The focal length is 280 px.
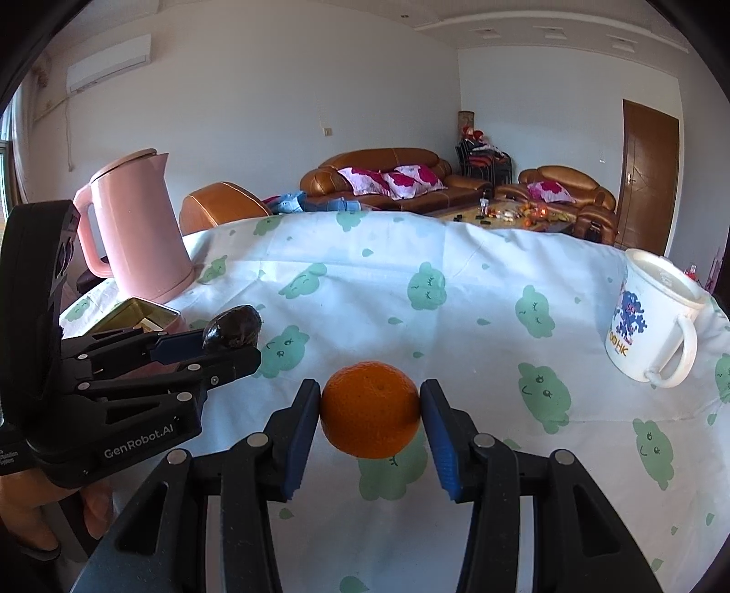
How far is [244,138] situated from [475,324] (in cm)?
263.2

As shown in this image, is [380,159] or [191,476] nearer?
[191,476]

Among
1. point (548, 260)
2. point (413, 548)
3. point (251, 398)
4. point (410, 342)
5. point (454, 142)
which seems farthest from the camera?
point (454, 142)

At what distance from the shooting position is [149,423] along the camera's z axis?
0.241 feet

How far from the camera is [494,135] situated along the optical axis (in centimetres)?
327.7

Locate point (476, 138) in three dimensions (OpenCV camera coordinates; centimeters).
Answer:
(155.6, -254.7, 326.0)

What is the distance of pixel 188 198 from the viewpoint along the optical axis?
122.0 cm

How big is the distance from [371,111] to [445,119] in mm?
1441

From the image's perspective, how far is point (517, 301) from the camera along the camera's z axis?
272 millimetres

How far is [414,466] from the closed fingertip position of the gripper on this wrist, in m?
0.06

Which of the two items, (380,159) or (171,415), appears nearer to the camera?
(171,415)

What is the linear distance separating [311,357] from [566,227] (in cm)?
215.1

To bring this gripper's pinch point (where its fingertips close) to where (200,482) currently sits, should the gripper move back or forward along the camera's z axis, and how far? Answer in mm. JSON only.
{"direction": "back", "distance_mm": 69}

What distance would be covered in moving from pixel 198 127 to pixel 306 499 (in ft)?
8.75

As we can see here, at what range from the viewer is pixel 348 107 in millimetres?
2444

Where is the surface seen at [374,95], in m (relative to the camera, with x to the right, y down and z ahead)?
(0.072, -2.555, 2.540)

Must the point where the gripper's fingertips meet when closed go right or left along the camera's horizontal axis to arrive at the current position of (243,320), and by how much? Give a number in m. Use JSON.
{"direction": "left", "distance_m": 0.075}

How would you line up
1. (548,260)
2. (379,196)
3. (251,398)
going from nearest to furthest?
1. (251,398)
2. (548,260)
3. (379,196)

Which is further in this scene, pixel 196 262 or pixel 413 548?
pixel 196 262

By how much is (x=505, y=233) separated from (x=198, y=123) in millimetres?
2574

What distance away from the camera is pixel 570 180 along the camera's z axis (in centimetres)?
248.4

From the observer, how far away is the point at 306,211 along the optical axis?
1.35 m

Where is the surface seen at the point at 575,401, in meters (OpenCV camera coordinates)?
(0.156, 0.066, 0.162)

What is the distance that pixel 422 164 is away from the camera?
297.2 centimetres

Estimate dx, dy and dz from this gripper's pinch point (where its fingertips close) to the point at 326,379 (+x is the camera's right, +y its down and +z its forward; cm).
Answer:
(-3.3, 1.3, 7.8)

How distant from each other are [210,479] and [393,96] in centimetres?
381.8

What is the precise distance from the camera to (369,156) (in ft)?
8.63
